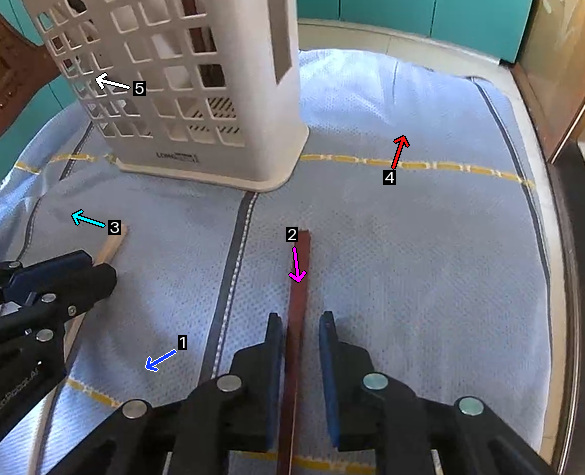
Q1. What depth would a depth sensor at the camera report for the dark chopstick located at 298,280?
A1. approximately 14.3 cm

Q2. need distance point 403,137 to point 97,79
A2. approximately 18.8 cm

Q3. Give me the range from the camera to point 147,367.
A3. approximately 12.8 cm

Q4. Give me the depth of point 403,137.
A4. approximately 18.6 cm

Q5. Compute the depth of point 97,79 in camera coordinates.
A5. approximately 13.1 cm

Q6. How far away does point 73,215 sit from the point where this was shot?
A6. approximately 18.0 cm

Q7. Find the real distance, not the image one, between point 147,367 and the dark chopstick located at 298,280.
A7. approximately 8.4 cm

